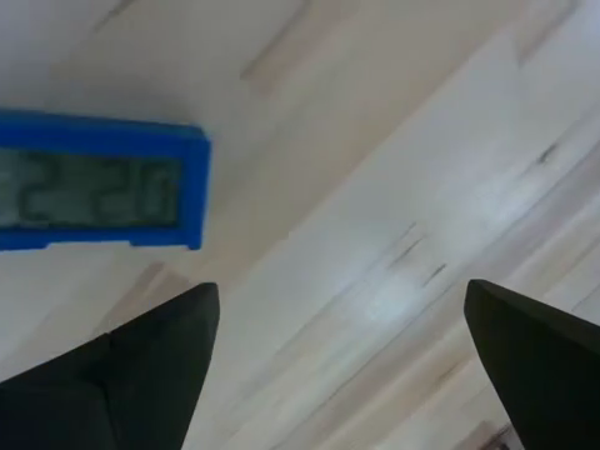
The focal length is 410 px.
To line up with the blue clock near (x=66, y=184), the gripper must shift left.
